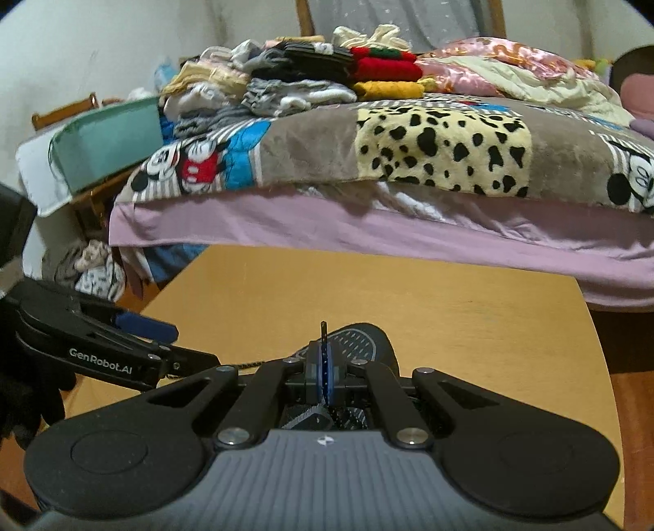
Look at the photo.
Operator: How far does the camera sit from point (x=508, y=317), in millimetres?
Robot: Looks like 311 mm.
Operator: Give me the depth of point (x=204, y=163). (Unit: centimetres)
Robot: 55.1 cm.
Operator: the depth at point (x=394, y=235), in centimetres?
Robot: 49.3 cm.
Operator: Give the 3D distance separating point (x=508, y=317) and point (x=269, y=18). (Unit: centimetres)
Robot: Roughly 267.5 cm in a straight line.
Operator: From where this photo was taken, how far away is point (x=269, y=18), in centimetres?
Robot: The depth is 177.5 cm.
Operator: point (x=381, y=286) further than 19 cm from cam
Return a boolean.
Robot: True
